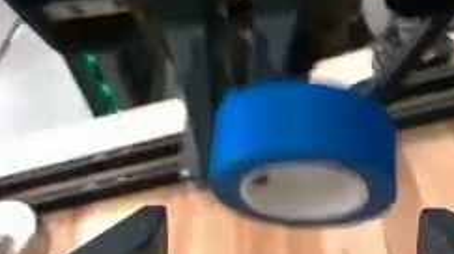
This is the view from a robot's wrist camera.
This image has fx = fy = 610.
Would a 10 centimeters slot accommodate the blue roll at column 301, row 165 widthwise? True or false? true
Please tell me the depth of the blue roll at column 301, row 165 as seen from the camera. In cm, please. about 17.5 centimeters
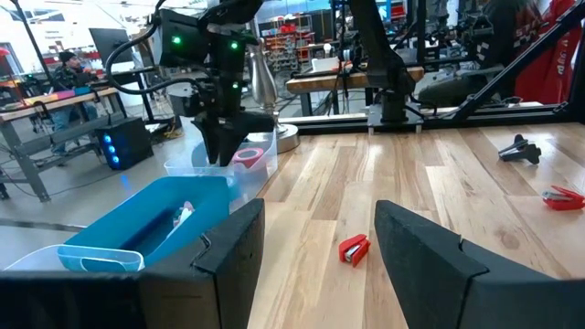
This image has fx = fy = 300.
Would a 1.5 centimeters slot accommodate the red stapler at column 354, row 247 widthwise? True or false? false
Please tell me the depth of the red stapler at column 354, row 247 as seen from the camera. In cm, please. about 35.0 centimeters
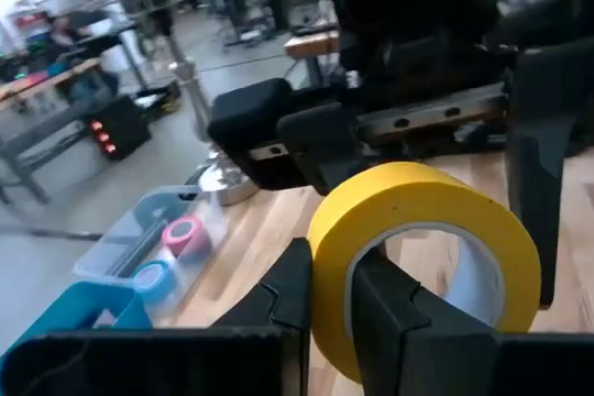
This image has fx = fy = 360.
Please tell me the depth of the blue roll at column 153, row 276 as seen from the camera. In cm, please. about 48.0 centimeters
